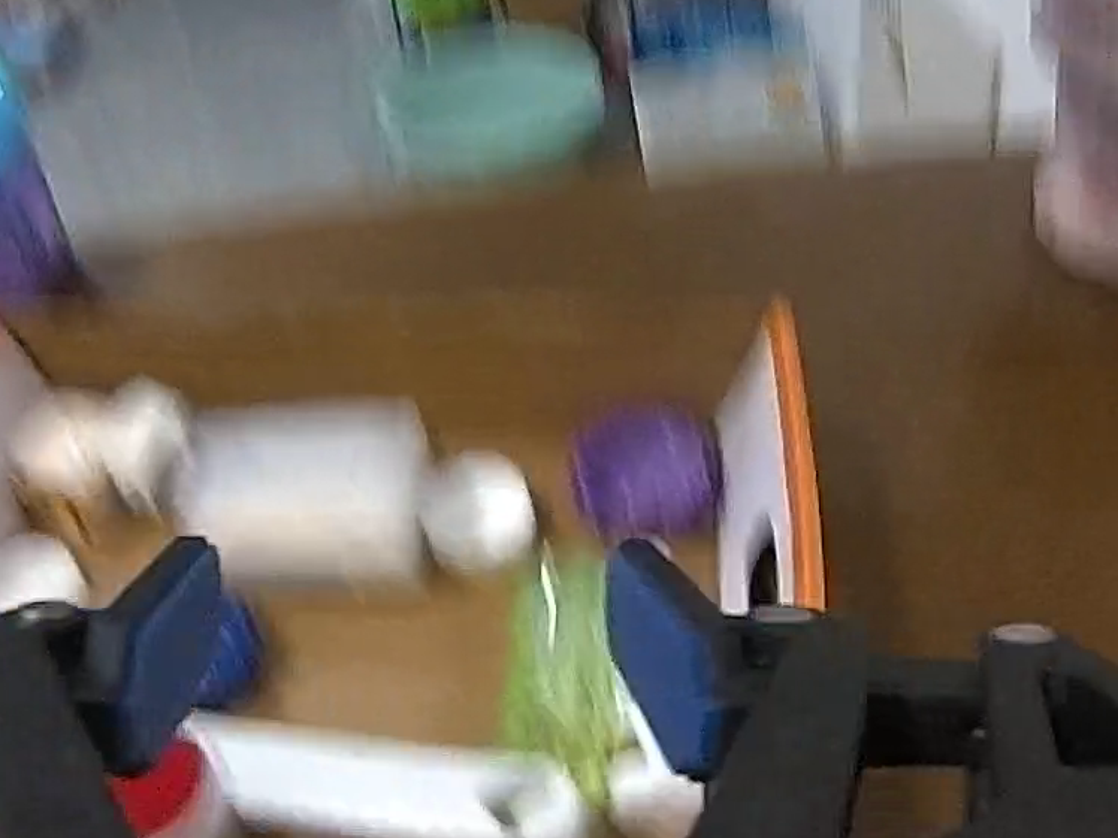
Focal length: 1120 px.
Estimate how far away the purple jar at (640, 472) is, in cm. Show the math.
Real span ≈ 5.6 cm
Edge pixels: (571, 474), (722, 470)
Apparent span = √((722 - 571)² + (474 - 470)²) = 151 px
Depth = focal length · real span / apparent span = 1120 · 5.6 / 151 = 41.5 cm
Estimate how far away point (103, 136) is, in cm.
251.9
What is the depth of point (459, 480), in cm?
41.6
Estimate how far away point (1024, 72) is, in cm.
96.2
